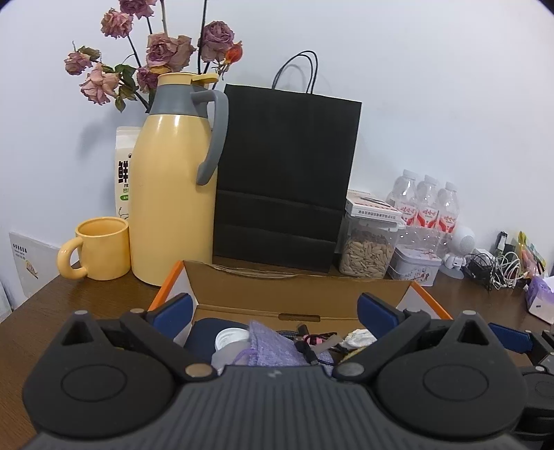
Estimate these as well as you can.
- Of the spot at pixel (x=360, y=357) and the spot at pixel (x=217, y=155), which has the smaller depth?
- the spot at pixel (x=360, y=357)
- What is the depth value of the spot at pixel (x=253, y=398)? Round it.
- around 0.05 m
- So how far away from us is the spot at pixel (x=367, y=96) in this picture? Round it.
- around 0.50 m
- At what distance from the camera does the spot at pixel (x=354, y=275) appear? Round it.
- around 0.49 m
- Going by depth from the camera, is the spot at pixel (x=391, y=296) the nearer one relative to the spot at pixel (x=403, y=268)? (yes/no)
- yes
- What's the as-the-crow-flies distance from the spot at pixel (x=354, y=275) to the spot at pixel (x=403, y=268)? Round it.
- around 0.11 m
